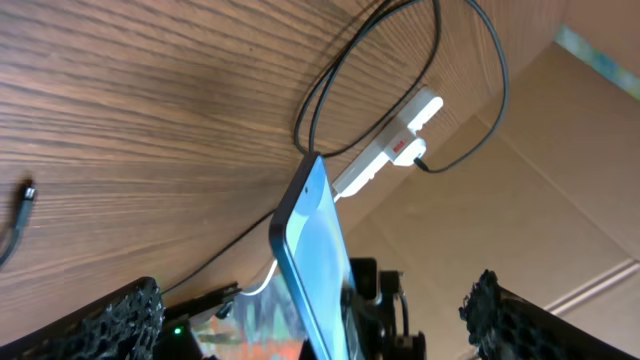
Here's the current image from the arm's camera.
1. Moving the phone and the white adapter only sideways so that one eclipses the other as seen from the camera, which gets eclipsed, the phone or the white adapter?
the white adapter
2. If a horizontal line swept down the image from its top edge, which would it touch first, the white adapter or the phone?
the white adapter
